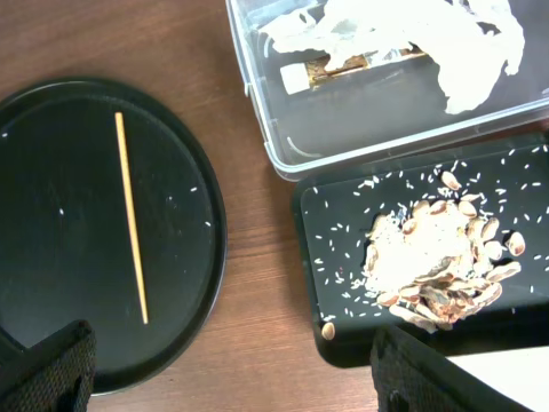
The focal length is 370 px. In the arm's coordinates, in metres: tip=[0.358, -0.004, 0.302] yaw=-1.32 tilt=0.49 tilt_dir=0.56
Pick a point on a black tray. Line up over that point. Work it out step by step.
Black tray: pixel (543, 313)
Going straight down, the gripper lands at: (279, 247)
Offset right in the picture ~ 0.252 m
Offset up in the picture ~ -0.058 m
Picture right, in the arm's axes = (cos(yaw), sin(yaw)) = (cos(-1.32), sin(-1.32)) = (0.248, -0.969)
Picture up, in the arm's axes = (-sin(yaw), cos(yaw)) = (0.969, 0.248)
Move = offset right * picture right + offset up * picture up = 0.252 * (0.248, -0.969) + (-0.058) * (0.969, 0.248) = (0.006, -0.259) m
New position = tip + move = (0.358, -0.004) + (0.006, -0.259) = (0.364, -0.263) m
Length of the move = sqrt(0.006**2 + (-0.259)**2) = 0.259 m
Lined up already (within 0.02 m)? 0.259 >= 0.02, so no
